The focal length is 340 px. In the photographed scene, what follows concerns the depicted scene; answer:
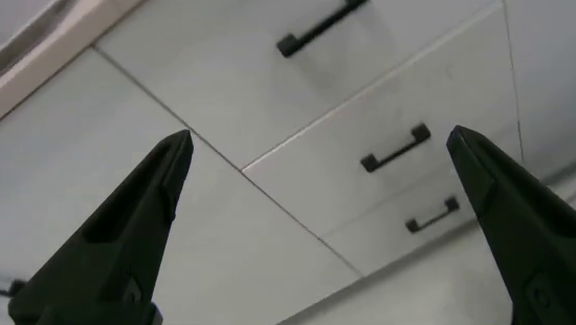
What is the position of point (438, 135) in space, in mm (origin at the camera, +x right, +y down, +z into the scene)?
(199, -35, 447)

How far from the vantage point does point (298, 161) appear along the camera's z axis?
44.1 centimetres

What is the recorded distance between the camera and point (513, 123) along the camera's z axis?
45.5cm

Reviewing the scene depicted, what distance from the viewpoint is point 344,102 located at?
40.1 centimetres

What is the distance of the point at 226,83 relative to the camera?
366 mm

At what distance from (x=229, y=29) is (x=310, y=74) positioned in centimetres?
9.6

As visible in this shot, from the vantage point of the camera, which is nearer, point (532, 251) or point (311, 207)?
point (532, 251)

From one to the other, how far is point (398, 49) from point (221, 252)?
37.2 centimetres

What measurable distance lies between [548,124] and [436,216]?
0.675 ft

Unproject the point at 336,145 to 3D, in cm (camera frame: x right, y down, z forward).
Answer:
(6.2, -2.2, 43.3)

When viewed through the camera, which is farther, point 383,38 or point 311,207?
point 311,207

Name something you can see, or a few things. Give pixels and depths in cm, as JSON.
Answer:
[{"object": "smooth white drawers", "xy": [310, 93], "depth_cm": 38.8}]

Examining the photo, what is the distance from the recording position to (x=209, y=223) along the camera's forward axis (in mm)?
484

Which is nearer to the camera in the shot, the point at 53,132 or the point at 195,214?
the point at 53,132

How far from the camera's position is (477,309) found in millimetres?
693

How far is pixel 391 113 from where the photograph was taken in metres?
0.417

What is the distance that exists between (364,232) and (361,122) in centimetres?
20.4

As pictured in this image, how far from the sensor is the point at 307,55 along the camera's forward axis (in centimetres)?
36.0
